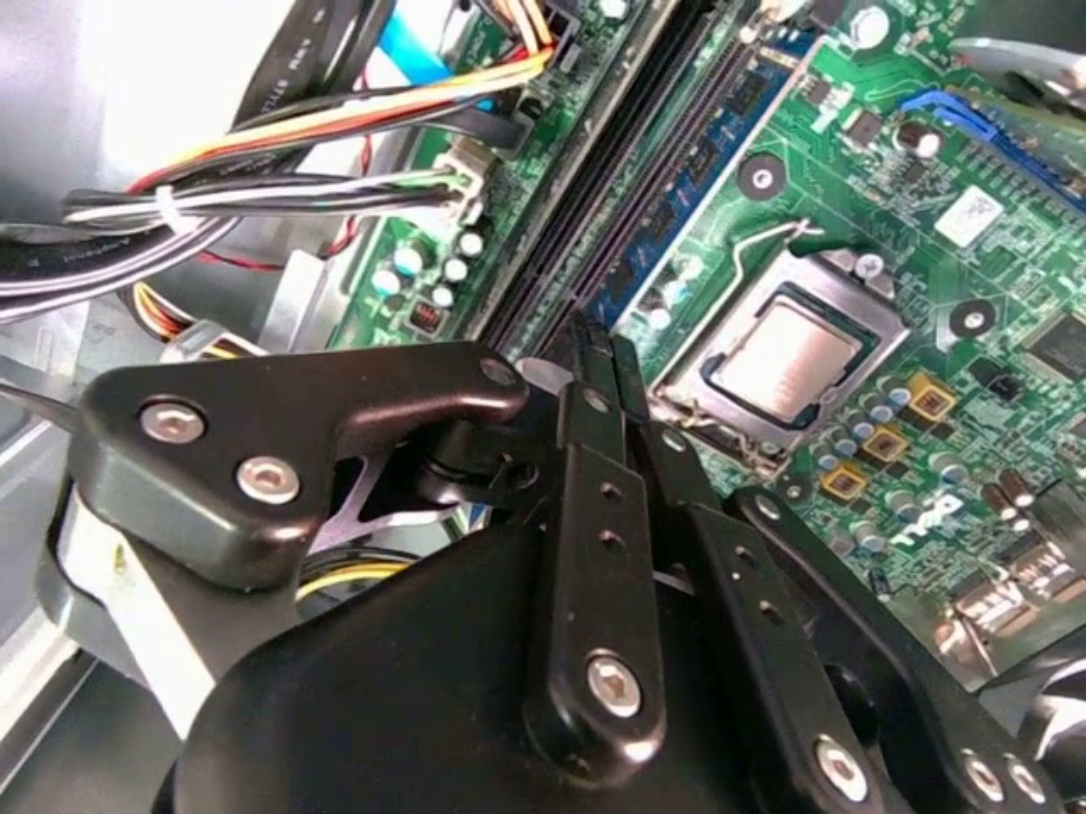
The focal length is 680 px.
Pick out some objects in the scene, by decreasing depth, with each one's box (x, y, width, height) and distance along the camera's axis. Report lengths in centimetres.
green motherboard: [333, 0, 753, 685], 18.2 cm
blue RAM stick: [589, 32, 227, 295], 15.9 cm
black cable bundle: [0, 0, 395, 324], 11.7 cm

